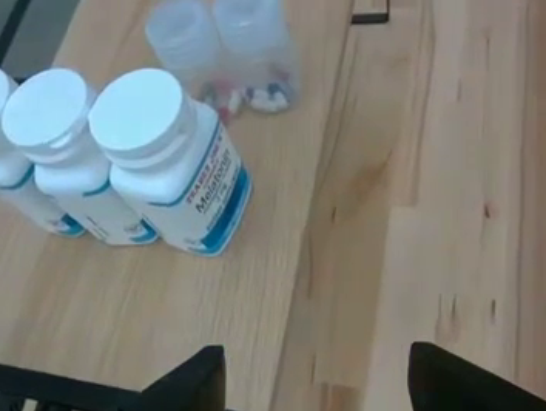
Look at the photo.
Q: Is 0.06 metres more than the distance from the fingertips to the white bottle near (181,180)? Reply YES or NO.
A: NO
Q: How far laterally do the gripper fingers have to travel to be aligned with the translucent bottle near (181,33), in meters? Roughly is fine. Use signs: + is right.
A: -0.05
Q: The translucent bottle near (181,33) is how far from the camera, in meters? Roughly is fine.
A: 0.24
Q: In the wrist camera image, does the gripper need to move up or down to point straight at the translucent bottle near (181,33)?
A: up
